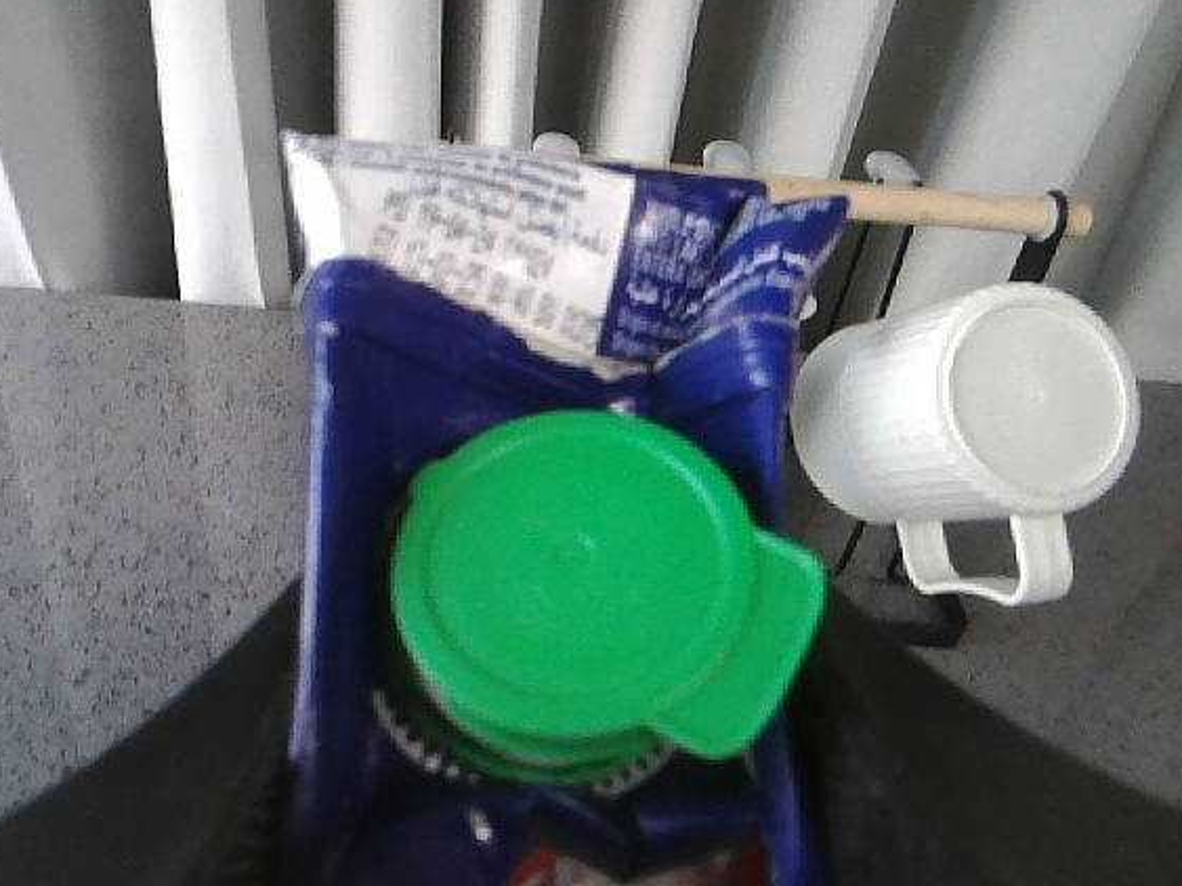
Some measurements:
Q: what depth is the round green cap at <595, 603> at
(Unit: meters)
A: 0.077 meters
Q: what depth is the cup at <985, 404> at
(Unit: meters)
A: 0.320 meters
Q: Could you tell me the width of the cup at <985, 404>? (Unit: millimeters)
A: 111 millimeters
